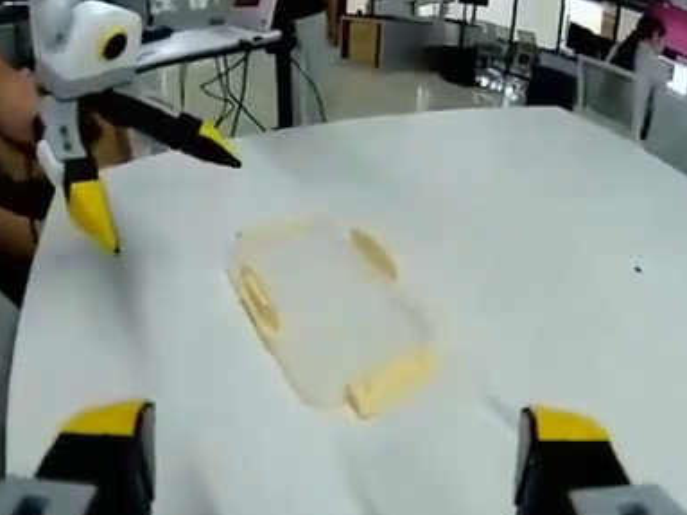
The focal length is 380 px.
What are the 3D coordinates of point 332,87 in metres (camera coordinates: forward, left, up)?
(3.429, 0.097, 1.661)

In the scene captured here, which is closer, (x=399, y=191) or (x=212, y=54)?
(x=399, y=191)

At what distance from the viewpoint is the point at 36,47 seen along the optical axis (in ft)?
0.583

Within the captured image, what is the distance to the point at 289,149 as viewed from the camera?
0.524m

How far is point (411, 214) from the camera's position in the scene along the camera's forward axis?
0.399m

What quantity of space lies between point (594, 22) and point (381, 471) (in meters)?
5.429

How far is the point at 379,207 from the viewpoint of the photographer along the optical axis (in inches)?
15.99

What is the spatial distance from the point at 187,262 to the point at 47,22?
0.782 ft

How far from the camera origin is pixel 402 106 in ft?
9.886

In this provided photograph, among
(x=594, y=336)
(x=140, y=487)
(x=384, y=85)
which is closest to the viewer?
(x=140, y=487)

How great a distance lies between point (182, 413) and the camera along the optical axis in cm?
20.7

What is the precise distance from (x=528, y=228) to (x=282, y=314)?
11.26 inches

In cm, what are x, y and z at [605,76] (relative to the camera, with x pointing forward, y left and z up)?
(143.0, -136.2, 88.9)

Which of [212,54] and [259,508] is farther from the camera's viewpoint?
[212,54]

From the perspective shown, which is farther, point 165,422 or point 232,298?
point 232,298

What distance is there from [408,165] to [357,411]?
362 mm

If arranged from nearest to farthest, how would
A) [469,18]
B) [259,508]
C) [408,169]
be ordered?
[259,508], [408,169], [469,18]

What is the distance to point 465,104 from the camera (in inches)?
126.80

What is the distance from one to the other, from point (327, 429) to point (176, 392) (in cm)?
9.9

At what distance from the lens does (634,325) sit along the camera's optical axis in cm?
27.1

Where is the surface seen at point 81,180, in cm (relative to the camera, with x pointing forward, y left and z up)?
(19.0, 16.2, 4.5)

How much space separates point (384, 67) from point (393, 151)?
4184 millimetres

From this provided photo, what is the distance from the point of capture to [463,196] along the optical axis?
17.24 inches
